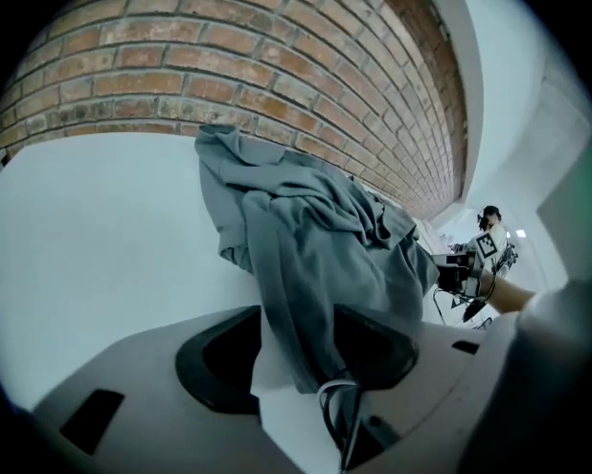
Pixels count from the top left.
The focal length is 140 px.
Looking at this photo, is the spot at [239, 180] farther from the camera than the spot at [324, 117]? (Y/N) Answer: N
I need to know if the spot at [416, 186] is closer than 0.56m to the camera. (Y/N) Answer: N
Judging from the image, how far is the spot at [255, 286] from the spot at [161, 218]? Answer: From the spot at [255, 286] to the spot at [161, 218] it is 0.128m.
